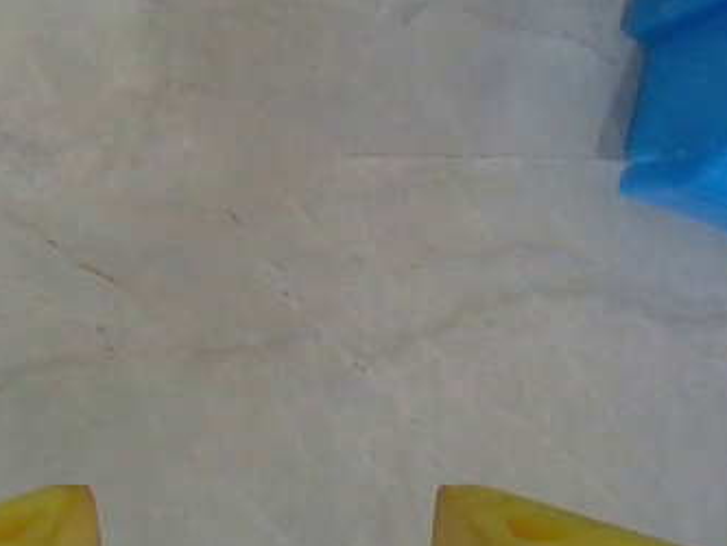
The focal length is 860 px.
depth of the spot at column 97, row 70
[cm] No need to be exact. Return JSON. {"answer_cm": 25}
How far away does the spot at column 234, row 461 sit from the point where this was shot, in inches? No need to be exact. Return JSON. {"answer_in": 10}
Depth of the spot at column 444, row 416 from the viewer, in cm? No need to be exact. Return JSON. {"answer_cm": 28}
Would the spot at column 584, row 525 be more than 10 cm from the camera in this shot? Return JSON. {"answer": false}
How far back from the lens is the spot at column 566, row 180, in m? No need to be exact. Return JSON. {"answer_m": 0.29}
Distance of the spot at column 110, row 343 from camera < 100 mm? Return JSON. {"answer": false}
